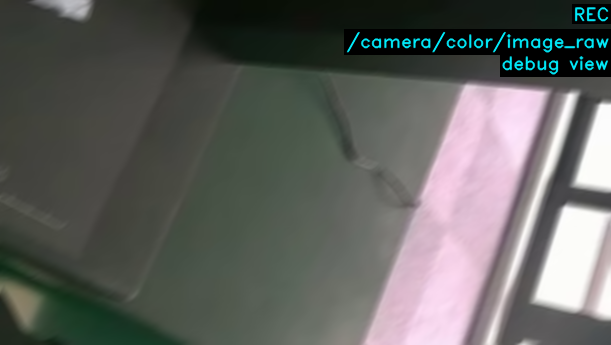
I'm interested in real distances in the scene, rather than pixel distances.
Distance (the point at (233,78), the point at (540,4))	209mm
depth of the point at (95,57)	375mm
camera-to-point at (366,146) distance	595mm
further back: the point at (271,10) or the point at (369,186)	the point at (369,186)
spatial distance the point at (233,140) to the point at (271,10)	103mm
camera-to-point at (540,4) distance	295mm
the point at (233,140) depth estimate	465mm
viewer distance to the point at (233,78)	451mm
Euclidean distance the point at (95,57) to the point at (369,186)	292mm
